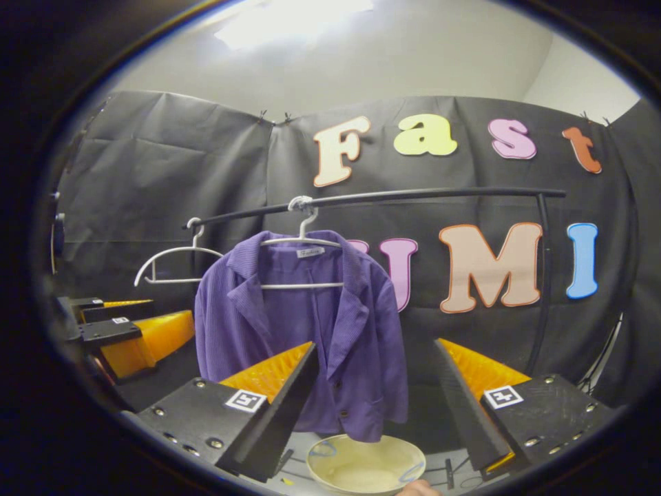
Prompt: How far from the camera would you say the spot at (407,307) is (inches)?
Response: 26.2in

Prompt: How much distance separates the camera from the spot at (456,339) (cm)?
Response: 57.5cm

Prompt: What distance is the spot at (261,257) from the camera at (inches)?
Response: 15.9in

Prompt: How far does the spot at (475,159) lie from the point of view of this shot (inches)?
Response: 23.8in

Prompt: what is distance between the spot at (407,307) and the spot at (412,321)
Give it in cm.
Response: 5.7cm

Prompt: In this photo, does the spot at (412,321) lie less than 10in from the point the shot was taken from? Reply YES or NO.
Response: NO

